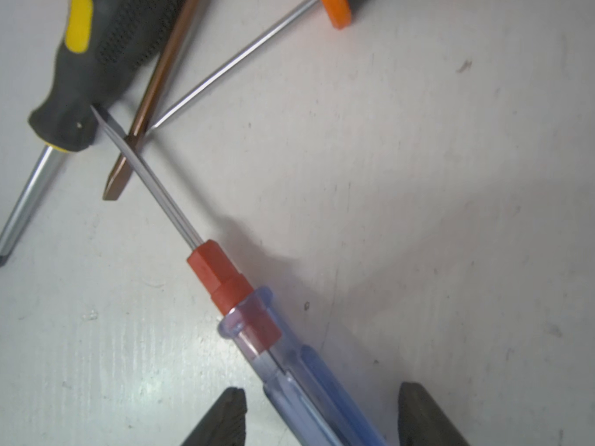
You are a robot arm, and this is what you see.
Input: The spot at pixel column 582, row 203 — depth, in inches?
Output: About 3.1 in
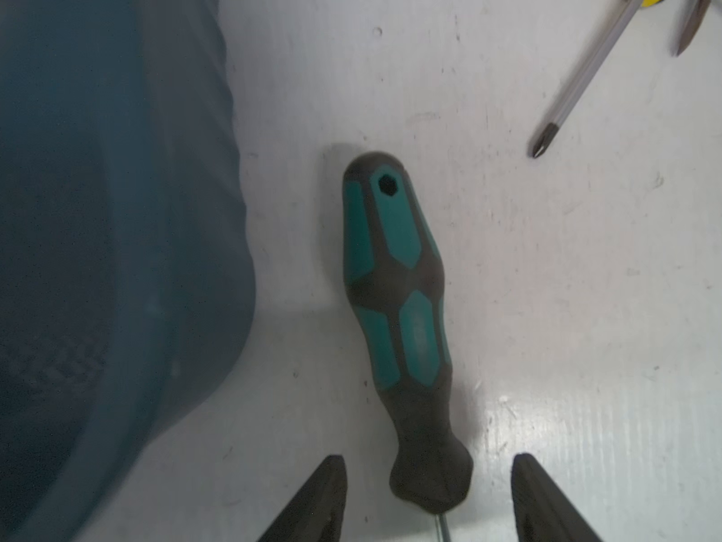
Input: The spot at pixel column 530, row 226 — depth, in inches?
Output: About 4.3 in
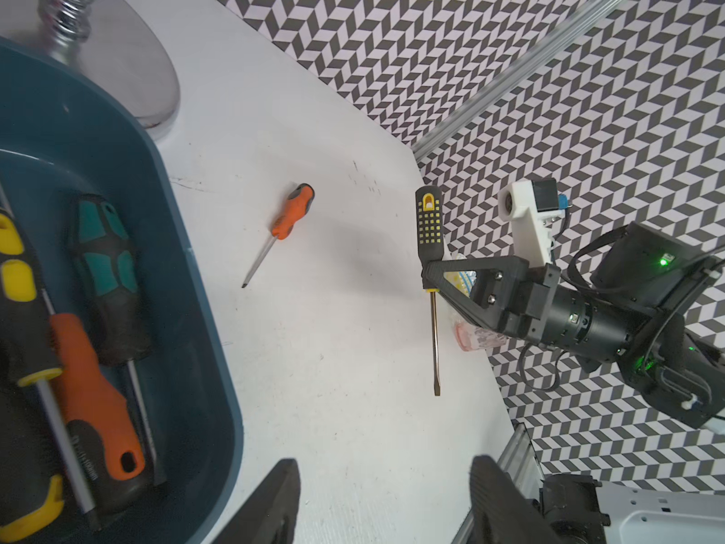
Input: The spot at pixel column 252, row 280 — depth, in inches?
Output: About 11.6 in
